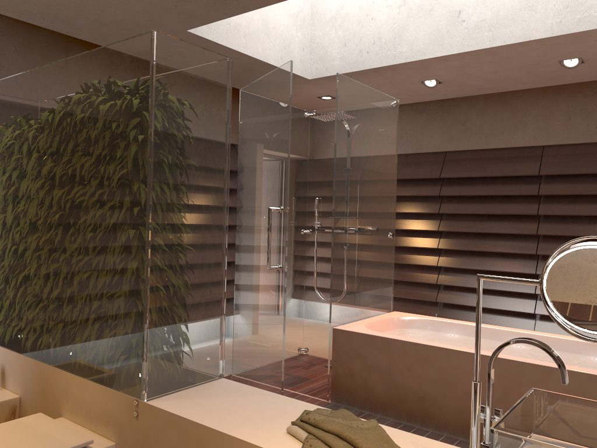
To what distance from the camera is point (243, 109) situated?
3901mm

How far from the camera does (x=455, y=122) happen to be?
18.1 feet

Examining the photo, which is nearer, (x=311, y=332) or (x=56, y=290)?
(x=56, y=290)

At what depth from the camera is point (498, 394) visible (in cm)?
280

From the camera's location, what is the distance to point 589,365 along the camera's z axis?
3.00 meters

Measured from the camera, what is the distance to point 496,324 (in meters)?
5.16

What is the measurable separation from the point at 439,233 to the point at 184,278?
169 inches

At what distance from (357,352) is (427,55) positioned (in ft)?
7.67

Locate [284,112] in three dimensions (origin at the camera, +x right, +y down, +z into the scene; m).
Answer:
(-0.09, -0.70, 3.27)

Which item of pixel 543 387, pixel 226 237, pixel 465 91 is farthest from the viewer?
pixel 465 91

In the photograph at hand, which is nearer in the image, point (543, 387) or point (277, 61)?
point (543, 387)

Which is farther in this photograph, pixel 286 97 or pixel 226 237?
pixel 286 97

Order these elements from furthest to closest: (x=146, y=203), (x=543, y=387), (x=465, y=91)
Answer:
1. (x=465, y=91)
2. (x=543, y=387)
3. (x=146, y=203)

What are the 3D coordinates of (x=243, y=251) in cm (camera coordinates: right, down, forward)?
(-41, 21, 384)

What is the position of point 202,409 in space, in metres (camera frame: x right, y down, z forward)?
(-0.30, 0.58, 1.62)

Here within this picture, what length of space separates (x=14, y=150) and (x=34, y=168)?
0.21m

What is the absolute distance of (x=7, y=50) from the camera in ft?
12.0

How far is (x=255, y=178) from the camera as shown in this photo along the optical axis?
366cm

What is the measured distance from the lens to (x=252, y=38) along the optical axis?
4107mm

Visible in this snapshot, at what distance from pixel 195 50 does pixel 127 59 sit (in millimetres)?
228

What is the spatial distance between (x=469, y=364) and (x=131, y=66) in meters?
2.32

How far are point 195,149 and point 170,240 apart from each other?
0.33 m

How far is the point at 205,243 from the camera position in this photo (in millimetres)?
1853
